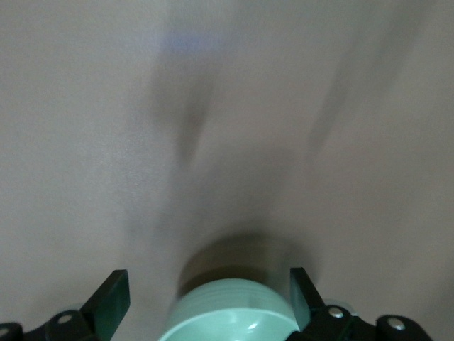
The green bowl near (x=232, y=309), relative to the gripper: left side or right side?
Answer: right
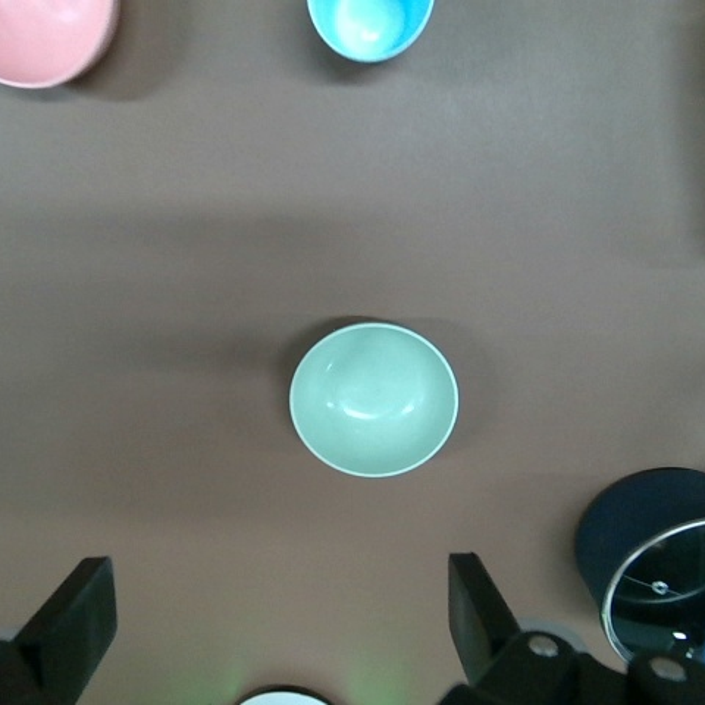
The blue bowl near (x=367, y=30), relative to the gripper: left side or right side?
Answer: right
